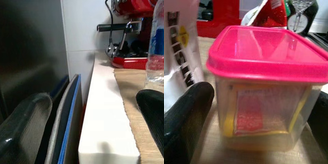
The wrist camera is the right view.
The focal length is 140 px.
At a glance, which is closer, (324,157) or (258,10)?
(324,157)

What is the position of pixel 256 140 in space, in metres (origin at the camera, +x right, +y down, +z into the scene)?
(0.007, 0.037, 0.089)

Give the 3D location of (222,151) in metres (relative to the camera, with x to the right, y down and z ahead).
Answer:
(-0.014, 0.043, 0.087)

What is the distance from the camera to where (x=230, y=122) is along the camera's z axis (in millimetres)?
80

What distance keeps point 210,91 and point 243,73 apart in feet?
0.153

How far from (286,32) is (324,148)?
0.290 feet

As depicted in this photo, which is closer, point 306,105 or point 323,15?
point 306,105

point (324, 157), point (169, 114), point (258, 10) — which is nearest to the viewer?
point (169, 114)

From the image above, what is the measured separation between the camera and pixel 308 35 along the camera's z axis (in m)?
0.394

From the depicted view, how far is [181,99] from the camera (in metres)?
0.071

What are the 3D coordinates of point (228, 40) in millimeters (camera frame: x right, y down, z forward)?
(-11, -26, 86)

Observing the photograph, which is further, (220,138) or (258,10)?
(258,10)

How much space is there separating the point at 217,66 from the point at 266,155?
0.210 ft

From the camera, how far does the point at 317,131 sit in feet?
0.271

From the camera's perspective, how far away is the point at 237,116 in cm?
7.7

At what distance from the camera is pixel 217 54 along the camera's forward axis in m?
0.061

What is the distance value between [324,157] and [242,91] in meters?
0.068

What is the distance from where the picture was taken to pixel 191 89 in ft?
0.273

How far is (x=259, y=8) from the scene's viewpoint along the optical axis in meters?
0.135

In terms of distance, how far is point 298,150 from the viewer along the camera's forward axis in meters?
0.089

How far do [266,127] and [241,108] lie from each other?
0.073 ft

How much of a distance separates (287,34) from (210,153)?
4.04 inches

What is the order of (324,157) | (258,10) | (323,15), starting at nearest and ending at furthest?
1. (324,157)
2. (258,10)
3. (323,15)
